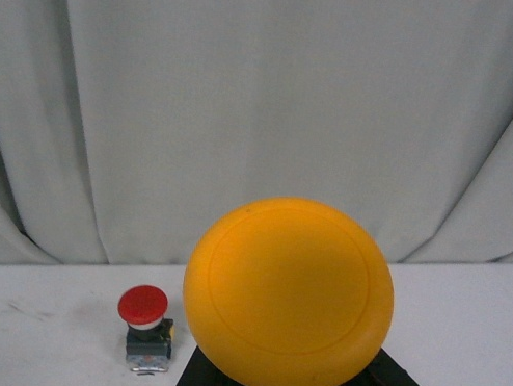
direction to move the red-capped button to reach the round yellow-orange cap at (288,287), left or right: right
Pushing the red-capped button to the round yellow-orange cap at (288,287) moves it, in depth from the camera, closer
